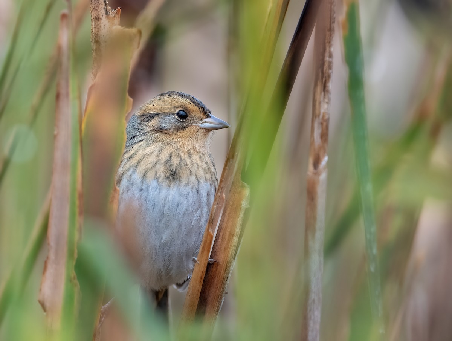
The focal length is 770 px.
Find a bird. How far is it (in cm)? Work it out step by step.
Location: (166, 190)
Endpoints: (157, 308), (173, 90)
Size in the image = sqrt((173 - 157)^2 + (308 - 90)^2) = 219 px
Actual size ≈ 7.4 cm
Distance = focal length * actual size / size in the image = 770 * 7.4 / 219 = 26.0 cm
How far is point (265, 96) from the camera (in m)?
0.174
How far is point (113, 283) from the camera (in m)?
0.175
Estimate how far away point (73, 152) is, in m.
0.173
